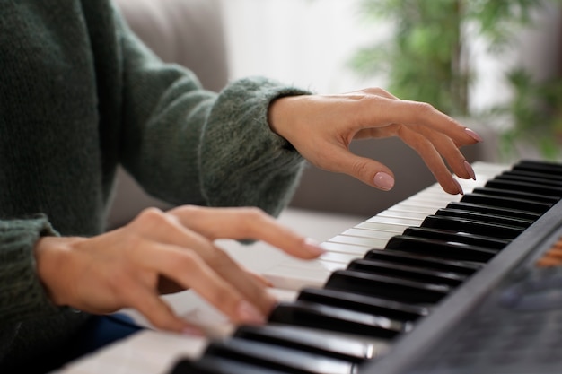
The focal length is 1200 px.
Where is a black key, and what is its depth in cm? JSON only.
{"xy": [337, 320], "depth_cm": 66.3}
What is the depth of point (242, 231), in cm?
70.2
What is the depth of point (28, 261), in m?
0.743
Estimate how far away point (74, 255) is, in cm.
72.9
